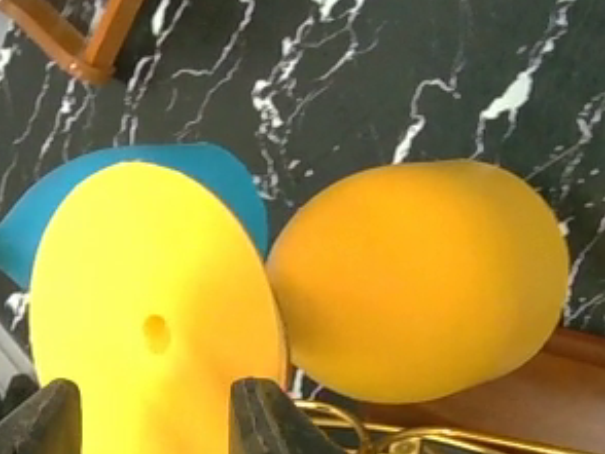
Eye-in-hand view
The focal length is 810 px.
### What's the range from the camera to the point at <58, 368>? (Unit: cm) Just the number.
18.8

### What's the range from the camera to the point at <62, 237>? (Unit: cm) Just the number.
18.4

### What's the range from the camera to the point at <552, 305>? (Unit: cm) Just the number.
27.5

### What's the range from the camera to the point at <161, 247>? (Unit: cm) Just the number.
17.0

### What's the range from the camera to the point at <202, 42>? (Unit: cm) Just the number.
51.6

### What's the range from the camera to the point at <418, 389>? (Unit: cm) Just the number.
24.7

